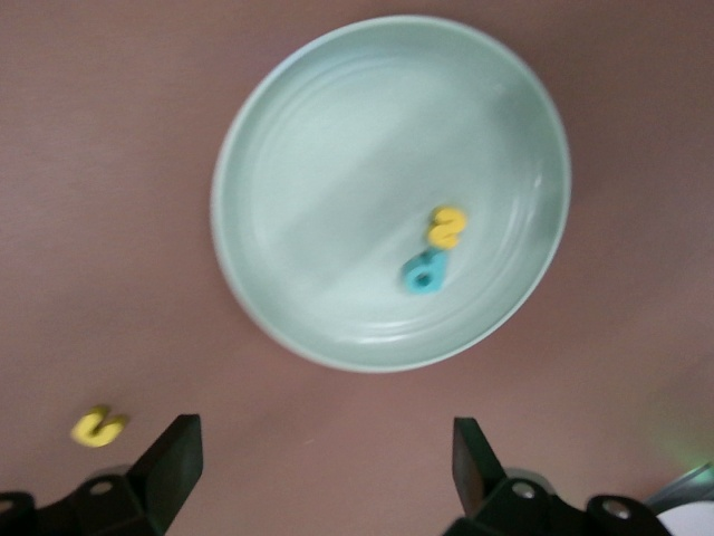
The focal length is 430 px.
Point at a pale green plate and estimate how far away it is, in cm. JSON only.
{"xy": [395, 117], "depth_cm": 23.8}
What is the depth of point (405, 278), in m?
0.271
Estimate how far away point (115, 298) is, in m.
0.256
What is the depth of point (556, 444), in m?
0.370
